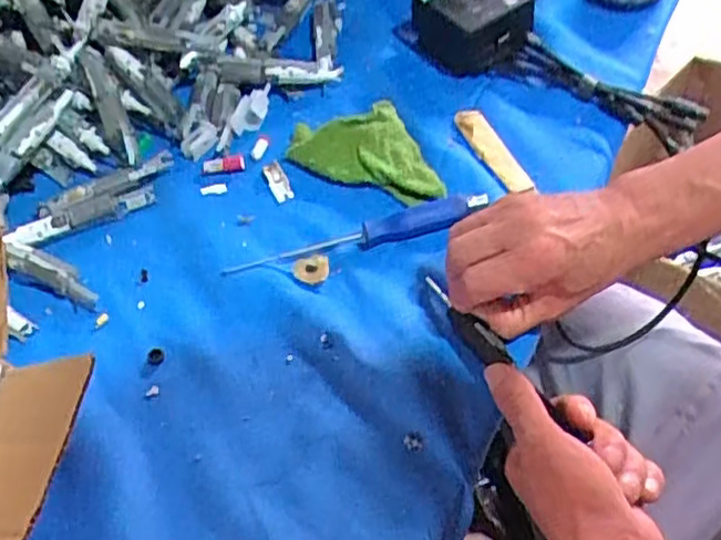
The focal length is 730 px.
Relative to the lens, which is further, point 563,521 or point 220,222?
point 220,222

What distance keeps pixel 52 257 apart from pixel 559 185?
1.212 feet

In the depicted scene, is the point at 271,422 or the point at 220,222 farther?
the point at 220,222

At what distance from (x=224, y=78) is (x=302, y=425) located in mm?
300

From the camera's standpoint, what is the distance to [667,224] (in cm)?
43.3

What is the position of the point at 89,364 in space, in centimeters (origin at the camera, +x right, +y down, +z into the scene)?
(-11.9, 4.2, 32.0)

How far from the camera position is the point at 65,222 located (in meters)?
0.537

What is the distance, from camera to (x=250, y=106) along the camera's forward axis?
59.4cm

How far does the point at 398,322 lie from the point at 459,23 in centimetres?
26.7

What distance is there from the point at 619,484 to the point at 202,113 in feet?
1.367

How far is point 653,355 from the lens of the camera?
1.838 feet

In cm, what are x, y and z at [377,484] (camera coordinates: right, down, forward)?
(1.0, 12.3, 41.6)

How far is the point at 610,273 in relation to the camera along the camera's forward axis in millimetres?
435

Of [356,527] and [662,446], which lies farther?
[662,446]

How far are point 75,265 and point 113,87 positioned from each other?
0.161m

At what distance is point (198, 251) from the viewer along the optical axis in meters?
0.523

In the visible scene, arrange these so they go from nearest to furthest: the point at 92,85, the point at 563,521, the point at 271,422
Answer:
1. the point at 563,521
2. the point at 271,422
3. the point at 92,85

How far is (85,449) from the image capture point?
1.437ft

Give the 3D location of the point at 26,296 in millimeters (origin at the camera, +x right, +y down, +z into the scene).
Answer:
(-235, 18, 510)

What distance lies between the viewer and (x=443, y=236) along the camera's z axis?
0.503 m

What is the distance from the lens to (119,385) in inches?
18.41

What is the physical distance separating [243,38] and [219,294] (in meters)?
0.263

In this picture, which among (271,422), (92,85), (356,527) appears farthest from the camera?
(92,85)
